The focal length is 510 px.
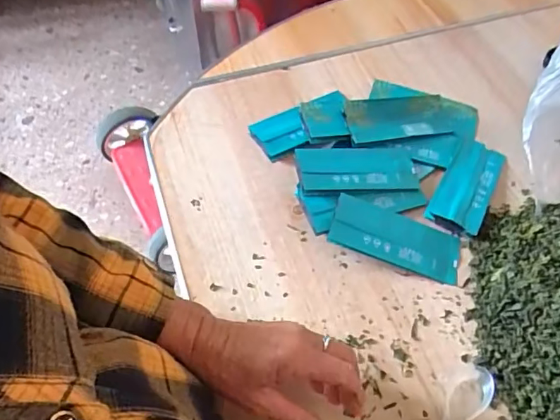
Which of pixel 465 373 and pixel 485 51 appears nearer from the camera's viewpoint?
pixel 465 373

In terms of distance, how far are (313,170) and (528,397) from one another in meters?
0.29

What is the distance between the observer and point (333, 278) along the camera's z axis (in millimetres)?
507

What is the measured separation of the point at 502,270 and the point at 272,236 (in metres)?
0.23

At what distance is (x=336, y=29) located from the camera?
0.78 m

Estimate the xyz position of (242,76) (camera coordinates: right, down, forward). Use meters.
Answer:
(-0.048, -0.174, 0.660)

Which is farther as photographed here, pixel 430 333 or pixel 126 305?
pixel 430 333

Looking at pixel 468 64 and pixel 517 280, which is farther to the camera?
pixel 468 64

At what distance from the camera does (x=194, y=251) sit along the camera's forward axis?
1.726 ft

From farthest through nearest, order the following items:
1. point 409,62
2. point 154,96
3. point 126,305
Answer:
point 154,96 > point 409,62 > point 126,305

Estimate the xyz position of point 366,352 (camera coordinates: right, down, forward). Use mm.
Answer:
(79, 130, 463)

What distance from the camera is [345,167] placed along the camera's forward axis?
544 mm

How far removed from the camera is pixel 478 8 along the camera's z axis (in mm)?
857

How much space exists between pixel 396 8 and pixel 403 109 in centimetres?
28.4

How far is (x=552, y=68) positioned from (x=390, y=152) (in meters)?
0.18

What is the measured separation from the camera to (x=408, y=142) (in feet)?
1.92

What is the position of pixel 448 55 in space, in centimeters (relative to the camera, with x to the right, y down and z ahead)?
(24.8, -22.9, 75.0)

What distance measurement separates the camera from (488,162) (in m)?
0.58

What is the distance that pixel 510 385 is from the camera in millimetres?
443

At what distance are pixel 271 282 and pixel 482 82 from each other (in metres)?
0.51

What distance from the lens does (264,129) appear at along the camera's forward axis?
604mm

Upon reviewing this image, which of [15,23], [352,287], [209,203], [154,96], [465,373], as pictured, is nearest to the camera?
[465,373]

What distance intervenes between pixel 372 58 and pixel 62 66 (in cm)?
145.5
